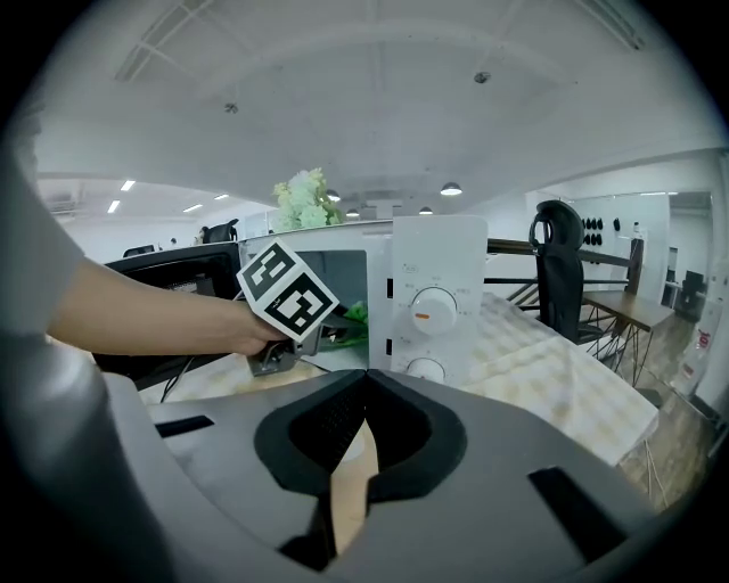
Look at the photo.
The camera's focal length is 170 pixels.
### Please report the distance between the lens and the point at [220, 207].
592.4cm

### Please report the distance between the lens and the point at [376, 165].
460.8cm

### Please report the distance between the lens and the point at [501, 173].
302.0cm

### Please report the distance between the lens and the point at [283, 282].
15.1cm

